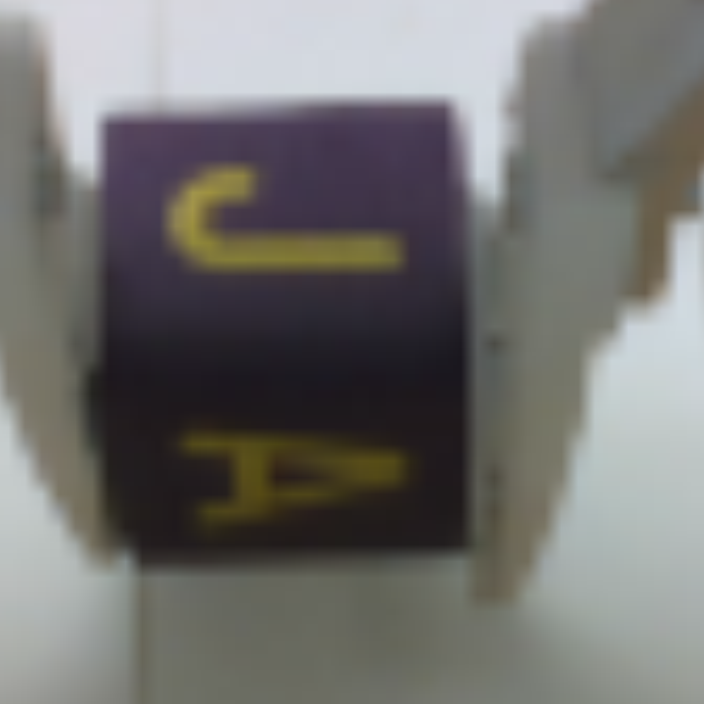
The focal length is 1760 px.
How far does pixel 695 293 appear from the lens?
230 millimetres

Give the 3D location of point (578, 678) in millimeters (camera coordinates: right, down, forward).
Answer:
(26, 37, 198)

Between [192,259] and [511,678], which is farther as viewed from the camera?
[511,678]

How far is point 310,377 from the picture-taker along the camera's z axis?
17.0 centimetres

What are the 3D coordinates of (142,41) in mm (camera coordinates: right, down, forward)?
(-30, -45, 260)

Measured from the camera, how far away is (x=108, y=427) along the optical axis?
0.577 ft

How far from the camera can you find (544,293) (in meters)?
0.16

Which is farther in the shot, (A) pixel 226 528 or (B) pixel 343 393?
(A) pixel 226 528

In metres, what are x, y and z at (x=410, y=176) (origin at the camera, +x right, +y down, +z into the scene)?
(0.006, -0.017, 0.175)

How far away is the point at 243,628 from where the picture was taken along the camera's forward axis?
0.664 feet

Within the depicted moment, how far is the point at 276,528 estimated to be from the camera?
7.58 inches

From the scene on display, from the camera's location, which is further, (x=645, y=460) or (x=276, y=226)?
(x=645, y=460)

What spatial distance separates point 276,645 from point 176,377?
4.5cm

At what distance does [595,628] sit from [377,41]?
99mm

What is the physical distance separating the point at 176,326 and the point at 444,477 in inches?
1.32

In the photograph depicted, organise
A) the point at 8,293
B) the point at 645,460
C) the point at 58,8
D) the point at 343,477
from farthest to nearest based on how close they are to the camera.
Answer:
1. the point at 58,8
2. the point at 645,460
3. the point at 343,477
4. the point at 8,293

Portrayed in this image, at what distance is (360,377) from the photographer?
0.556ft

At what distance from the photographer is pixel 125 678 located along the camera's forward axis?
19.9 cm

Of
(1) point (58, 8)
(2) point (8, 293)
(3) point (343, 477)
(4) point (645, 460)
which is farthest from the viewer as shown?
(1) point (58, 8)

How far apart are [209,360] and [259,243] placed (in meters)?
0.01

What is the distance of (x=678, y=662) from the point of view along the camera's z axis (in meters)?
0.20

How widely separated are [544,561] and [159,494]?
0.05 m

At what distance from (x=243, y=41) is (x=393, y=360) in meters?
0.10
